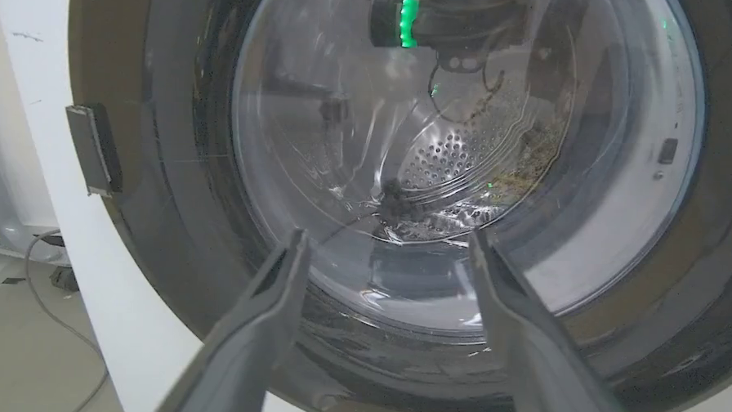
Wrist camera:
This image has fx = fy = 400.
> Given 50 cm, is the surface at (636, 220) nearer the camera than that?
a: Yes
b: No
a
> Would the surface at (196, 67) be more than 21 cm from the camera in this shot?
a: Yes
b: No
a
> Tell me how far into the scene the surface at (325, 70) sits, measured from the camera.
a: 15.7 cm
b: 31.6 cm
b
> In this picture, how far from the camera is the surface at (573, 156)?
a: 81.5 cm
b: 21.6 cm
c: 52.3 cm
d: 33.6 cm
d
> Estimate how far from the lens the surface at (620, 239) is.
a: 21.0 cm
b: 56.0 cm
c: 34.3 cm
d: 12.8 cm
c
